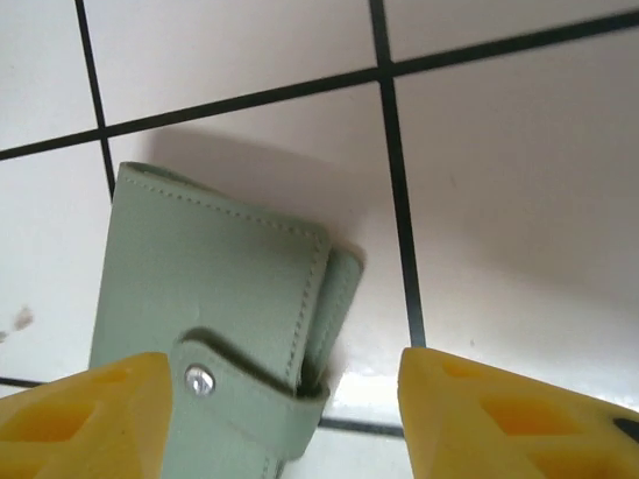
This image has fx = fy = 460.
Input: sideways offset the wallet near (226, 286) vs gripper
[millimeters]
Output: 16 mm to the left, more or less.
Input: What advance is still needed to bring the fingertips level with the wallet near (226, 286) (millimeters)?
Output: Estimated 41 mm.
